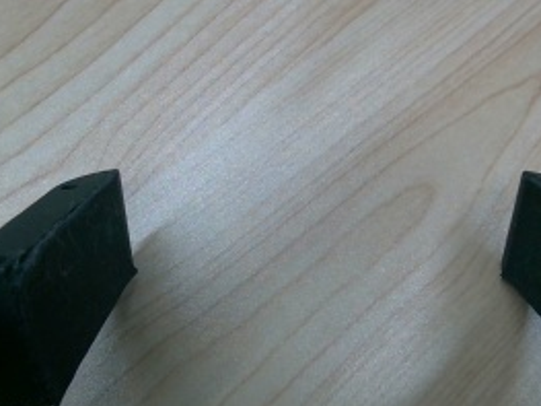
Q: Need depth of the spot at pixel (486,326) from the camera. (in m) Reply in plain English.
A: The spot at pixel (486,326) sits 0.093 metres from the camera.
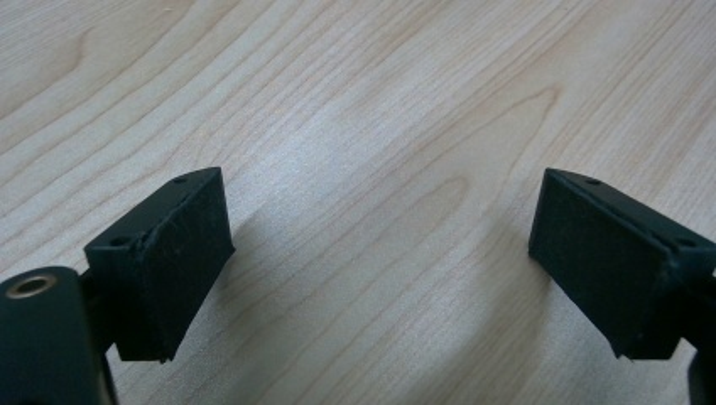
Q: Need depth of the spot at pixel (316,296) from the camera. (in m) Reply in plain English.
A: The spot at pixel (316,296) sits 0.096 metres from the camera.
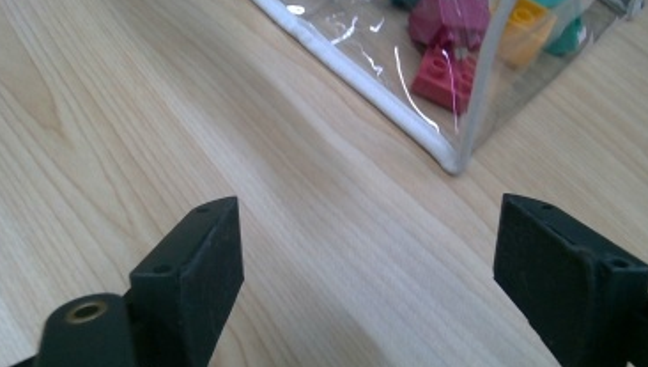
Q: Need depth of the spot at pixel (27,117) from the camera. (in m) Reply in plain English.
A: The spot at pixel (27,117) sits 0.149 metres from the camera.
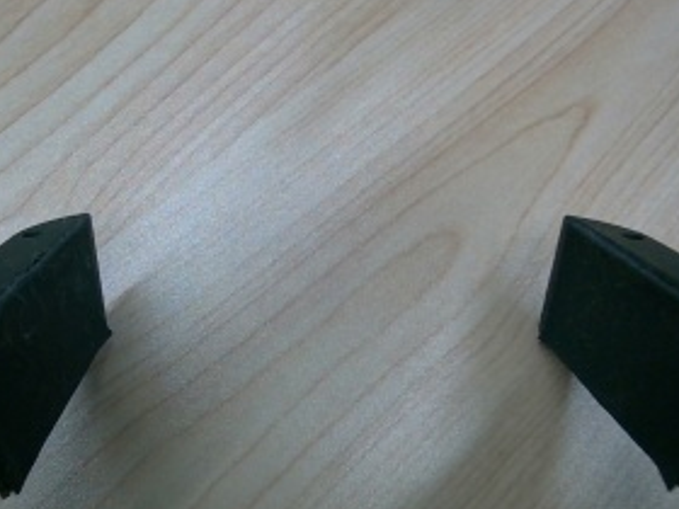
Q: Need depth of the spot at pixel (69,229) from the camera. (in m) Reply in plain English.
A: The spot at pixel (69,229) sits 0.073 metres from the camera.
